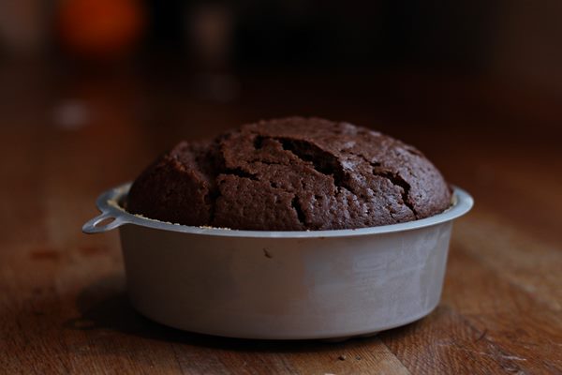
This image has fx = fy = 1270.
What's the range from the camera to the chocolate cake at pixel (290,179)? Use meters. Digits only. 0.653
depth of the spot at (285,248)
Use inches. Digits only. 24.5
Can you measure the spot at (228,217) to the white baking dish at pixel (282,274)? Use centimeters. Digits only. 4.1
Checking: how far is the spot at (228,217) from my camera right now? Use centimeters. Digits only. 63.8
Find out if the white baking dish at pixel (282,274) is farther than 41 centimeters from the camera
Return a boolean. True
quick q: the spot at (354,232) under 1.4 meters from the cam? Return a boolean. True
